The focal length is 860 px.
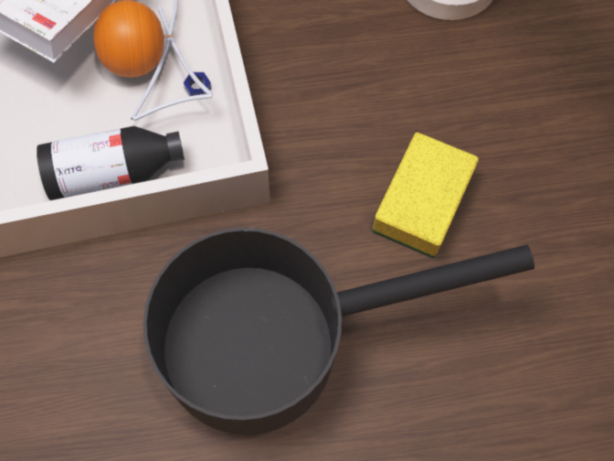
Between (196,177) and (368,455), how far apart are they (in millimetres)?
301

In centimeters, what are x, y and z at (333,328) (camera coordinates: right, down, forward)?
(2.4, 8.9, 77.6)

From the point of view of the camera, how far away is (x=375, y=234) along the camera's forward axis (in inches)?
34.04

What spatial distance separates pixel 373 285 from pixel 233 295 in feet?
0.525

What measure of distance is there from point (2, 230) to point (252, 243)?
237 millimetres

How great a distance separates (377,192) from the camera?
88.2 centimetres

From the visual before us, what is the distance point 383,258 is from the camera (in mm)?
855

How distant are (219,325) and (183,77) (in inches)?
11.15

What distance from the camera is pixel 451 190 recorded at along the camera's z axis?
0.842m

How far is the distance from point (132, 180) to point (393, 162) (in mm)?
269

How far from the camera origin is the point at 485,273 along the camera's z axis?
2.387 feet

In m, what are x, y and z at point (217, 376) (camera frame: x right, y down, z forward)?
(-0.084, 0.137, 0.804)

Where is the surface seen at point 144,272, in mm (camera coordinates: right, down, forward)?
(-161, 41, 846)

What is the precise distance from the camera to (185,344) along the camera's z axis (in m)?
0.815

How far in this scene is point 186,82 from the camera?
910 mm

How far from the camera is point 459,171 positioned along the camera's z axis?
2.788 feet

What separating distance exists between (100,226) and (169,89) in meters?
0.180

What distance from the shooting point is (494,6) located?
971mm
